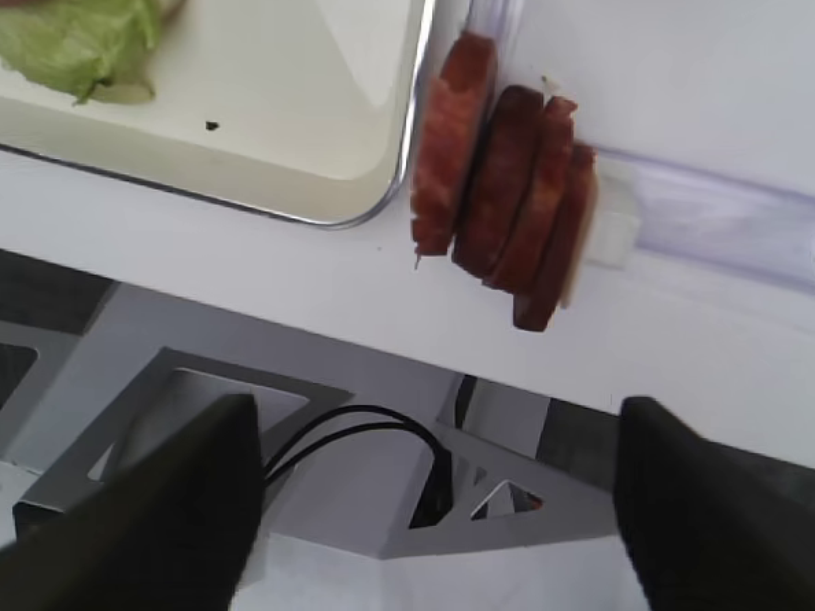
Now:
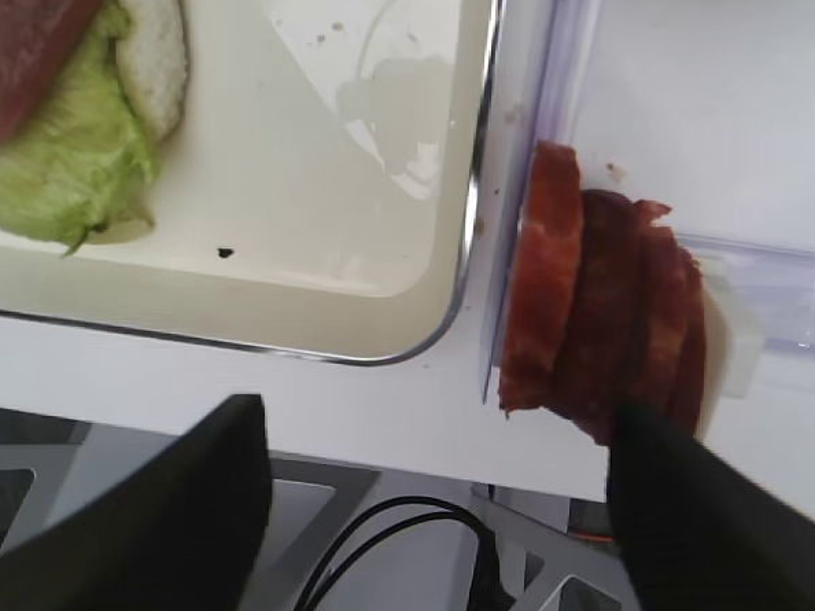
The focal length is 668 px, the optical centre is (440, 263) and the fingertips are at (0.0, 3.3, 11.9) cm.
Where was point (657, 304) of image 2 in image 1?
[541, 164]
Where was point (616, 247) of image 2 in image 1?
[519, 123]
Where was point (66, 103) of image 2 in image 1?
out of view
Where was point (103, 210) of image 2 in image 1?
[110, 67]
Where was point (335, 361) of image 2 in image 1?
[299, 223]
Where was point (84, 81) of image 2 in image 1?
out of view
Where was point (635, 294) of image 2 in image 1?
[527, 159]
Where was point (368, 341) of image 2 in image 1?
[326, 211]
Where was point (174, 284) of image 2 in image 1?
[167, 148]
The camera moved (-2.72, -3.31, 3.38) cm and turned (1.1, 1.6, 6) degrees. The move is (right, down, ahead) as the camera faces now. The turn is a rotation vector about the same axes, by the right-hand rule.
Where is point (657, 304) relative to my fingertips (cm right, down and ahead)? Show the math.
In image 1: (541, 164)
Lens distortion: small
With the camera's turn undone = (541, 164) rotated by (-1.1, -1.6, -6) degrees = (512, 168)
Shift in x = 512 - 657 = -145 px
Pixels from centre = 512 - 440 = 72 px
Depth = (focal length * move right - pixels from centre * move ahead) / shift = (668 * (-2.72) - 72 * 3.38) / (-145) = (-1816.96 - 243.36) / (-145) = -2060.32 / (-145) = 14.2 cm
Right of the camera = (x - centre x) * depth / focal length = (657 - 440) * 14.2 / 668 = 4.6 cm
Down from the camera = (y - centre y) * depth / focal length = (304 - 263) * 14.2 / 668 = 0.9 cm
From the fingertips = (right, down, depth) - fingertips = (4.6, 0.9, 14.2) - (0.0, 3.3, 11.9) = (4.6, -2.4, 2.3) cm
Is that point where the fingertips would close? no
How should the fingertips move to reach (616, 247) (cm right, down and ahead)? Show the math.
In image 1: (519, 123)
Lens distortion: small
With the camera's turn undone = (519, 123) rotated by (-1.1, -1.6, -6) degrees = (486, 130)
Shift in x = 486 - 616 = -130 px
Pixels from centre = 486 - 440 = 46 px
Depth = (focal length * move right - pixels from centre * move ahead) / shift = (668 * (-2.72) - 46 * 3.38) / (-130) = (-1816.96 - 155.48) / (-130) = -1972.44 / (-130) = 15.2 cm
Right of the camera = (x - centre x) * depth / focal length = (616 - 440) * 15.2 / 668 = 4.0 cm
Down from the camera = (y - centre y) * depth / focal length = (247 - 263) * 15.2 / 668 = -0.4 cm
From the fingertips = (right, down, depth) - fingertips = (4.0, -0.4, 15.2) - (0.0, 3.3, 11.9) = (4.0, -3.7, 3.3) cm
Is that point where the fingertips would close? no
